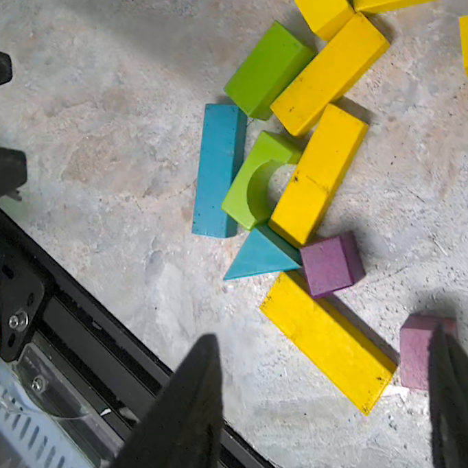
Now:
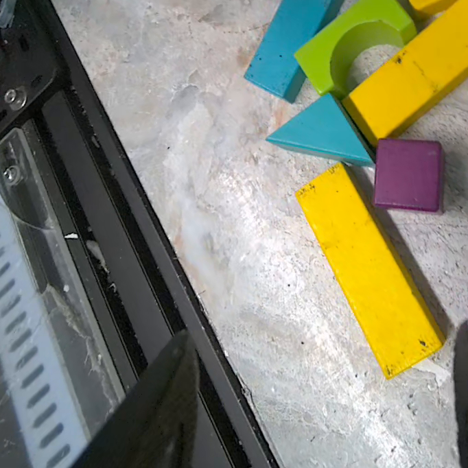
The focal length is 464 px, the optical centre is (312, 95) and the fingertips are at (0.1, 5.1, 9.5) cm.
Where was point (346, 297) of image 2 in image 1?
[320, 369]
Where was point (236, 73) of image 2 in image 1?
[185, 227]
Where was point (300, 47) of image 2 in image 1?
[224, 198]
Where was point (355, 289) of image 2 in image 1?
[324, 360]
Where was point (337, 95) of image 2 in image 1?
[261, 224]
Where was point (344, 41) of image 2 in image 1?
[253, 181]
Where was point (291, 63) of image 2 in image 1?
[222, 213]
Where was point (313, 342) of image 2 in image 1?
[312, 410]
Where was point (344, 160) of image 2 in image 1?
[283, 271]
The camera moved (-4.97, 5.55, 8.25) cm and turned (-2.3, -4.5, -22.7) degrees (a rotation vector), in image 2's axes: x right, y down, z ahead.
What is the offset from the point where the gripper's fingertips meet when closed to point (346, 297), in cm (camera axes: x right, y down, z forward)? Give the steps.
In image 1: (320, 369)
Lens distortion: small, but non-square pixels can throw off triangulation
Depth ≈ 22.4 cm
Right of the camera ≈ 1.6 cm
Down from the camera ≈ 9.1 cm
Offset = (right, down, depth) - fingertips = (1.6, 9.1, 22.4) - (0.1, 5.1, 9.5) = (1.5, 4.0, 12.9) cm
Between the fingers? no
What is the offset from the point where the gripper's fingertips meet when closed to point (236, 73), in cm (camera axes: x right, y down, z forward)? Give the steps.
In image 1: (185, 227)
Lens distortion: small, but non-square pixels can throw off triangulation
Depth ≈ 29.0 cm
Right of the camera = (x - centre x) * depth / focal length = (236 - 312) * 29.0 / 464 = -4.8 cm
Down from the camera = (y - centre y) * depth / focal length = (73 - 95) * 29.0 / 464 = -1.4 cm
Offset = (right, down, depth) - fingertips = (-4.8, -1.4, 29.0) - (0.1, 5.1, 9.5) = (-4.9, -6.5, 19.5) cm
Between the fingers? no
